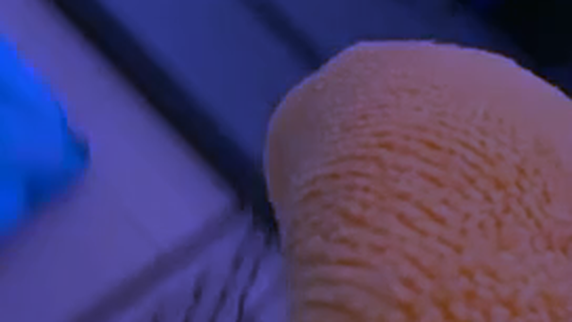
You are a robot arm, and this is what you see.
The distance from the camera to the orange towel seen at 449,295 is 6.5 centimeters.
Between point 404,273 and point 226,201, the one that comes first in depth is point 404,273.
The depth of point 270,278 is 41.4 centimeters.
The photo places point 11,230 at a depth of 36.9 centimeters.
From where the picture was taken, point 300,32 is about 196.1 centimeters away.
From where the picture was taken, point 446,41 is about 225.9 centimeters away.
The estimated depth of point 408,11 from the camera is 225.9 centimeters.
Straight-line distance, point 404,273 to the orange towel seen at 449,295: 0.5 centimeters.
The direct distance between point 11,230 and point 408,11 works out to 203.7 centimeters.
